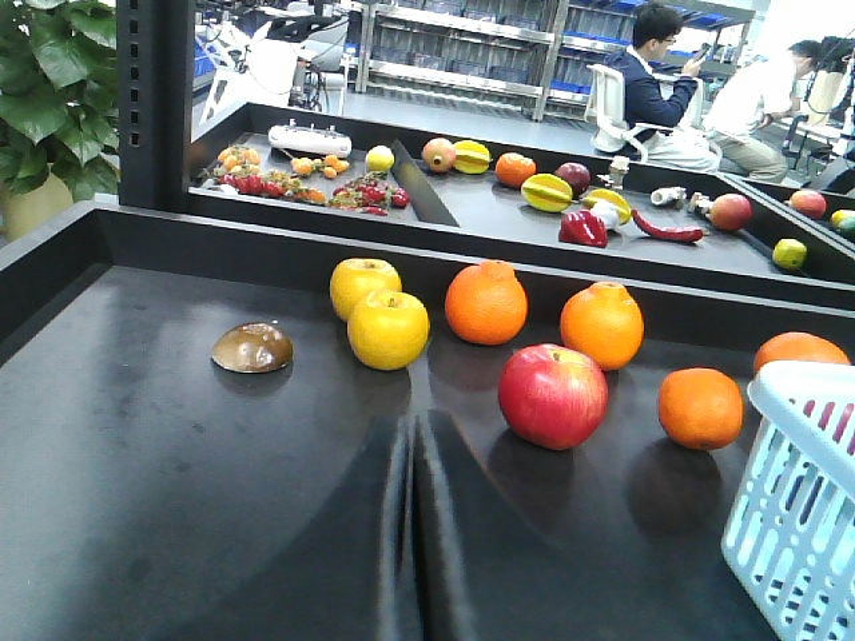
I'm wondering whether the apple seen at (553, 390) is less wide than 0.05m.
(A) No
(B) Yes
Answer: (A) No
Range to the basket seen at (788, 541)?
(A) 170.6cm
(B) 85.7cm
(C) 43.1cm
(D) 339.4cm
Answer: (C) 43.1cm
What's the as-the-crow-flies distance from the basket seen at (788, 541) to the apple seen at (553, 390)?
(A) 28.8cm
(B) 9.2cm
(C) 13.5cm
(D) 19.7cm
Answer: (D) 19.7cm
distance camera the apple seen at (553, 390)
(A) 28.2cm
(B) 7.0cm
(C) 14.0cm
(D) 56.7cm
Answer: (D) 56.7cm
